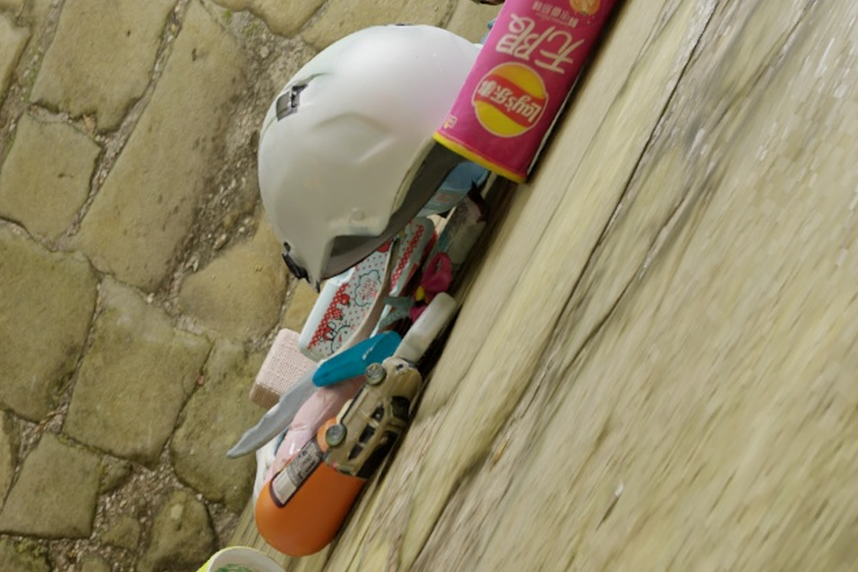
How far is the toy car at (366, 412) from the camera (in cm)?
85.5
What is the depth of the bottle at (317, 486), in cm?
92.3
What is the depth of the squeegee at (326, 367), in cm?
112.3
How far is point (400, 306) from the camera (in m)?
1.08
